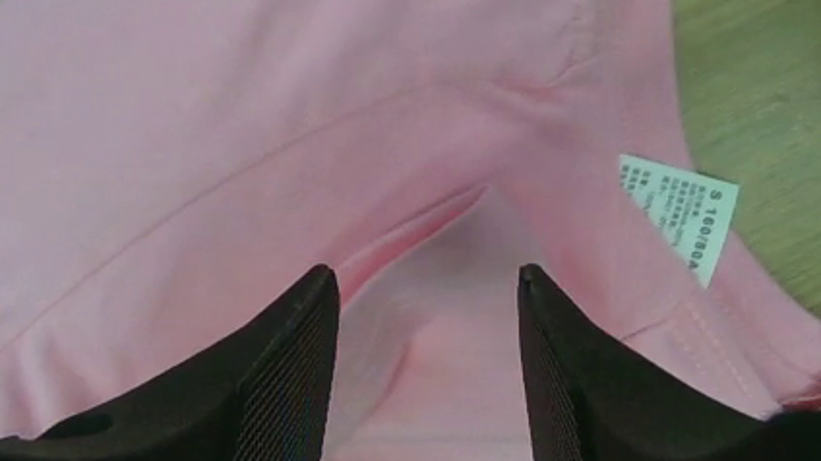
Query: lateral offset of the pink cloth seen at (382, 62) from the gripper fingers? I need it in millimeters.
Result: 11 millimeters left
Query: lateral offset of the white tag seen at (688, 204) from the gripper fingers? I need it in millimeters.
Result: 70 millimeters right
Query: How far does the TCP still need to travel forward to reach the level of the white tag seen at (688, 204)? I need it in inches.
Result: about 1.9 inches
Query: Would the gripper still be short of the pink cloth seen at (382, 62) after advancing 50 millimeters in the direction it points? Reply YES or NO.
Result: YES
